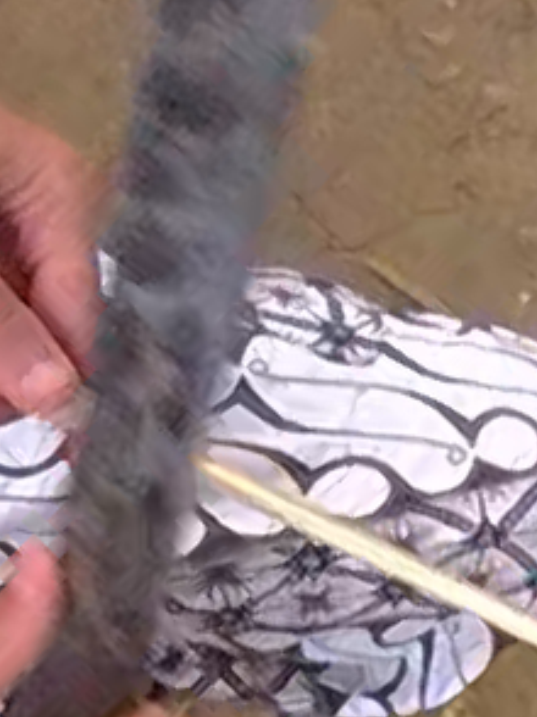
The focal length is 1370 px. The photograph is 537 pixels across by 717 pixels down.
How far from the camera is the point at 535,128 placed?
4.271 ft

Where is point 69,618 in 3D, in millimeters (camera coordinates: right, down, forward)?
(-46, 60, 312)

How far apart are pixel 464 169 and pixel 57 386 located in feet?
3.310

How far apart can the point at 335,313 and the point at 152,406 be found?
0.778 feet

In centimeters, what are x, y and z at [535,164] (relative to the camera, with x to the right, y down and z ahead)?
(25.1, -18.2, 128.8)

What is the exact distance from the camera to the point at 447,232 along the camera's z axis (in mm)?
1259

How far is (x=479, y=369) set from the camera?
21.31 inches

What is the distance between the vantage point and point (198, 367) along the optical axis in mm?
310

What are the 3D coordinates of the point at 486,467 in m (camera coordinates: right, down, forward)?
(0.083, 0.041, 0.518)

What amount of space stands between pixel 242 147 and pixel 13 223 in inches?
2.74

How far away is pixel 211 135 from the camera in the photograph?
30.0cm

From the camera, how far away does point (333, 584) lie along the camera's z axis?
20.77 inches

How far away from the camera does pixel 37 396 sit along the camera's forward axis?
0.324m

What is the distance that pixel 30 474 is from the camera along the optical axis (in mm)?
477

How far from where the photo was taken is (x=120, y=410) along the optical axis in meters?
0.308

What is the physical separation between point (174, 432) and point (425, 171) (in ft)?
3.302
